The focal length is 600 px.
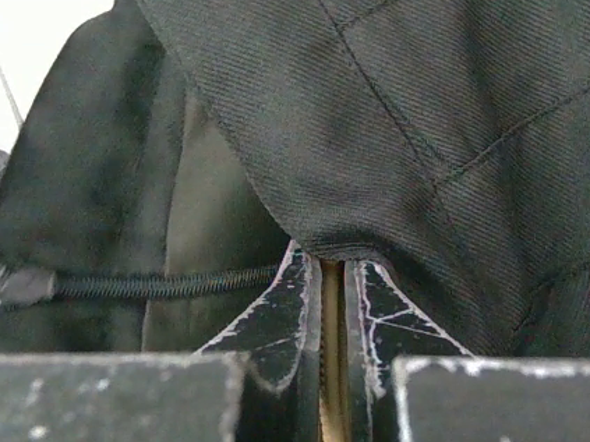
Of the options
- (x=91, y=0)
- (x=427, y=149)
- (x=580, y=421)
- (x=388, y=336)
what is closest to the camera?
(x=580, y=421)

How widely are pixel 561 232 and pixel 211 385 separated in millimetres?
133

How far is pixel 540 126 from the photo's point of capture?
5.79 inches

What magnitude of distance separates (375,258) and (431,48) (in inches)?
2.13

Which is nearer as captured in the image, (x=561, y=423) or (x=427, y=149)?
(x=561, y=423)

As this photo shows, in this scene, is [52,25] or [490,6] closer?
[490,6]

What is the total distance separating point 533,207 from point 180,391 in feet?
0.431

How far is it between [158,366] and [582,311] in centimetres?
13.7

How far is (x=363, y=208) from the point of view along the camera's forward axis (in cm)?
13.4

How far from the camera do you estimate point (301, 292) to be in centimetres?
10.5

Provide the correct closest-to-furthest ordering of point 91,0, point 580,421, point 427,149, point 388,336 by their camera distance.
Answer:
point 580,421
point 388,336
point 427,149
point 91,0

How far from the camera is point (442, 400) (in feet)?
0.109

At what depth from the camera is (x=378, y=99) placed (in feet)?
0.451

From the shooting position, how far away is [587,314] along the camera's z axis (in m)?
0.146

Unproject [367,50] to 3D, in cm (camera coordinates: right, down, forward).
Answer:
(1.7, -4.0, 13.7)

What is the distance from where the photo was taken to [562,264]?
0.147m

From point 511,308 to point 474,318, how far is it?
12mm

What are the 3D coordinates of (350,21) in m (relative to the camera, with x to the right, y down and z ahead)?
(0.013, -0.047, 0.137)

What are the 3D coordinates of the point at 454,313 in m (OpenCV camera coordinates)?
(0.037, 0.021, 0.139)

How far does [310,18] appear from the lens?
137mm

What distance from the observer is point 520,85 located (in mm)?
147

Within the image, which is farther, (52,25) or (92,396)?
(52,25)
